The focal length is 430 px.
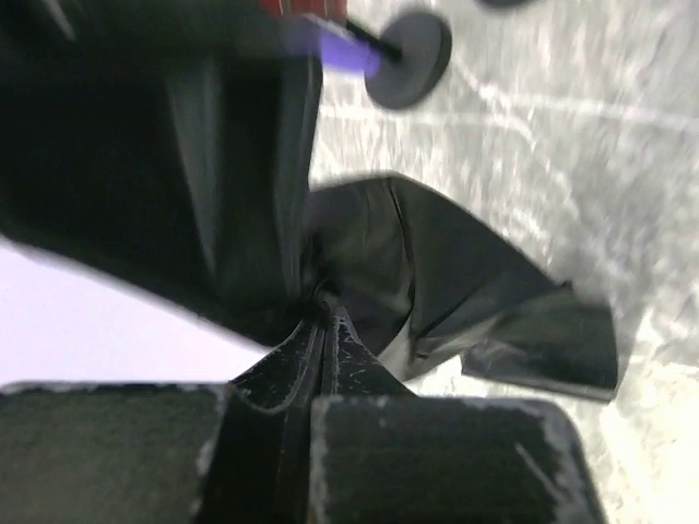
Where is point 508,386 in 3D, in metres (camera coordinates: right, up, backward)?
(0.139, -0.106, -0.368)

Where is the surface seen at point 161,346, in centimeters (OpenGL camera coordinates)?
(-22.8, -10.0, -52.0)

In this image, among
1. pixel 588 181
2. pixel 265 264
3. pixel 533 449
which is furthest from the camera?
pixel 588 181

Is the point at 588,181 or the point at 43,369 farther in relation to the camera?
the point at 43,369

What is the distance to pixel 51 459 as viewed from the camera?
0.102 feet

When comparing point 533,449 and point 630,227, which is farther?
point 630,227

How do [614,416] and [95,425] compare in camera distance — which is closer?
[95,425]

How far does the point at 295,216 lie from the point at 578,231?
1.002 ft

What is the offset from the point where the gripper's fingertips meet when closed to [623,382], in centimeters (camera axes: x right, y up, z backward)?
(20.7, -6.8, -16.0)

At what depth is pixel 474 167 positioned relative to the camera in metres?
0.414

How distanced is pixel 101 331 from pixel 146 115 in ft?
1.550

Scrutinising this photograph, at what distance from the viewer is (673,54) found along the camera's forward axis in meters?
0.305

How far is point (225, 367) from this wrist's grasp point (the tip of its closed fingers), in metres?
0.481

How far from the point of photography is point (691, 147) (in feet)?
0.959

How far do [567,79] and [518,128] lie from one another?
0.175 feet

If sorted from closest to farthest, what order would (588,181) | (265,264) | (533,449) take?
(533,449) < (265,264) < (588,181)

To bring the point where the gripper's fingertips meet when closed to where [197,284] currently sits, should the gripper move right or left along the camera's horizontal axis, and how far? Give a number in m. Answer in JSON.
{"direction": "left", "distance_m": 0.028}

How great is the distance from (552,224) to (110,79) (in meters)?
0.356

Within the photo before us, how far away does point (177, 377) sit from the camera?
0.535m

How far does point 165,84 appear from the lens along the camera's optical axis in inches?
2.98

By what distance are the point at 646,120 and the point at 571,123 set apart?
0.053 m

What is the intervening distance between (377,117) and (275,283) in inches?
17.53

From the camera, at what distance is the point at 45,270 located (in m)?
0.435

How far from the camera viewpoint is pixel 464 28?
437 mm

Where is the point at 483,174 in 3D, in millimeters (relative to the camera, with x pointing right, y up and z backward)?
(129, 87, -408)

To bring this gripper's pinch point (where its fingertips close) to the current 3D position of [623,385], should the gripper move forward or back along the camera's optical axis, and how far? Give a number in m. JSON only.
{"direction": "forward", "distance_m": 0.159}

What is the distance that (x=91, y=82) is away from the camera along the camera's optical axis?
0.220 feet
